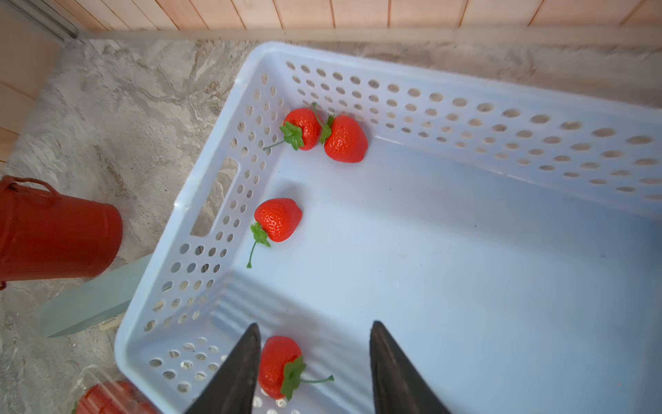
The in-plane displacement between the gripper axis and the glossy red strawberry at [345, 145] amounts to 0.9 inches right and 1.5 inches up.
Depth-wise, along the approach, the light-blue perforated plastic basket at [507, 275] lies in front of the fingers by 3.1 inches.
The axial distance from the jaws to the container at [60, 233] is 5.4 inches.
In the gripper's forward direction, the gap from the tips to the glossy red strawberry at [345, 145] measures 6.0 inches.
Lining my fingers up with the light-blue perforated plastic basket at [507, 275] takes a sideways move of 5.8 inches right.
